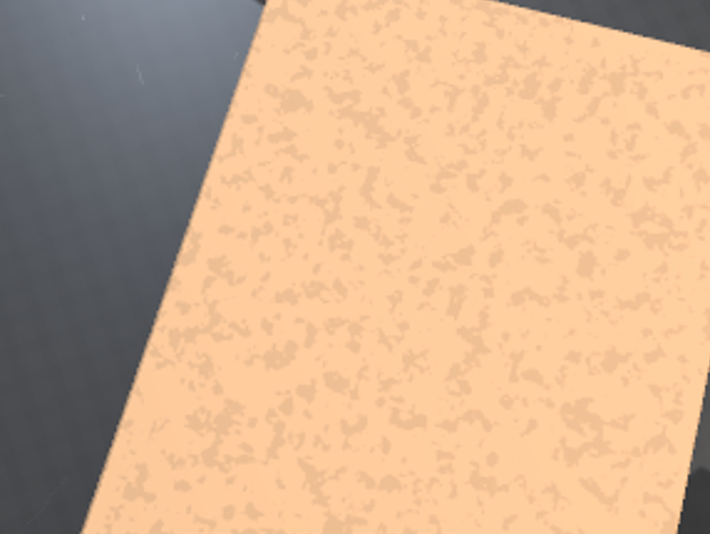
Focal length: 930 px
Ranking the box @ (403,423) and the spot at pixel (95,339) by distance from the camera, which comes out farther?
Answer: The spot at pixel (95,339).
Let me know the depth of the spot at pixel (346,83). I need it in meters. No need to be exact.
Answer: Approx. 0.22 m.
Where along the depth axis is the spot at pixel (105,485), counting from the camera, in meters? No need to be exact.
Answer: Approx. 0.19 m.
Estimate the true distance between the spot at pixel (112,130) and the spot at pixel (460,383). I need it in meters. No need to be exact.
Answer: Approx. 0.15 m.
